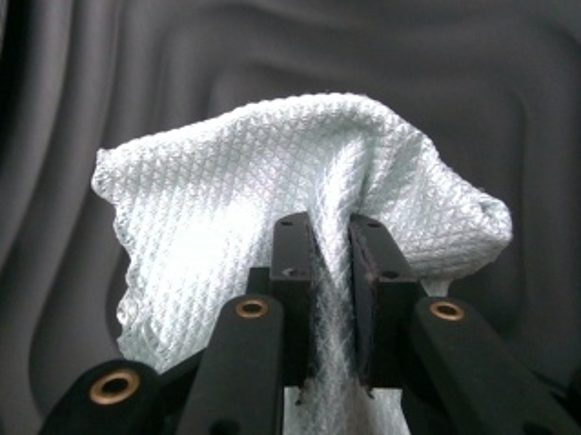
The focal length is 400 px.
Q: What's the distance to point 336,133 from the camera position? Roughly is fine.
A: 13 centimetres, roughly.
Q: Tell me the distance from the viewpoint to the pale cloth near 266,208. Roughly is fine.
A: Somewhere near 14 centimetres.
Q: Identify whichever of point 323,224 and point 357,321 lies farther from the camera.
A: The farther one is point 323,224.
